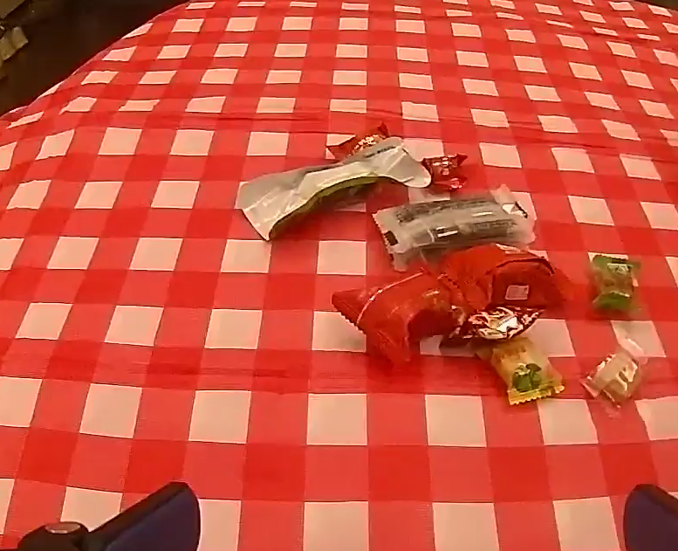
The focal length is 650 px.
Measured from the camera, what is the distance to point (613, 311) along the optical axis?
34.6 centimetres

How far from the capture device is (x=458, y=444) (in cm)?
28.5

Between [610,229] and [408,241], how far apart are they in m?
0.143

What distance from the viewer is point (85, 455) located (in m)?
0.278

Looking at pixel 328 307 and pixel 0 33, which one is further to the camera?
pixel 0 33

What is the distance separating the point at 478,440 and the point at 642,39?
21.38 inches

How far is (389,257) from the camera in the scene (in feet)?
1.224

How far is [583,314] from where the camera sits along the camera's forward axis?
343mm

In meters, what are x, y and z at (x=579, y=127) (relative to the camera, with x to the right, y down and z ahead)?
(0.187, -0.120, 0.481)

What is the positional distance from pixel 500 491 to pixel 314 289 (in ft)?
0.486

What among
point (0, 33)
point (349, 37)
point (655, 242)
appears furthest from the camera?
point (0, 33)

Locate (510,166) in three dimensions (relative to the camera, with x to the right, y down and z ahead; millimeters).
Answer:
(118, -77, 440)

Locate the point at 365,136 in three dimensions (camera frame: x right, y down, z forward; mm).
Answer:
(16, -93, 432)

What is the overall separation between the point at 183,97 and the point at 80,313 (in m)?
0.225

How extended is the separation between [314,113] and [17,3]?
2576 mm

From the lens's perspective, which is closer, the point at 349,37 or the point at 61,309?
the point at 61,309

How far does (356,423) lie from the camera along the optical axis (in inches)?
11.53

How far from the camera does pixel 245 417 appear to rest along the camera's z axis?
0.295 m

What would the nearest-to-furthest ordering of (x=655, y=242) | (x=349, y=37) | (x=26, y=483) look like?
(x=26, y=483), (x=655, y=242), (x=349, y=37)

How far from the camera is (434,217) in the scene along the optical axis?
0.366 m

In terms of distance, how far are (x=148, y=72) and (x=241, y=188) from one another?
0.215 meters

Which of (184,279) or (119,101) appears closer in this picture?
(184,279)

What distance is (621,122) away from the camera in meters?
0.493
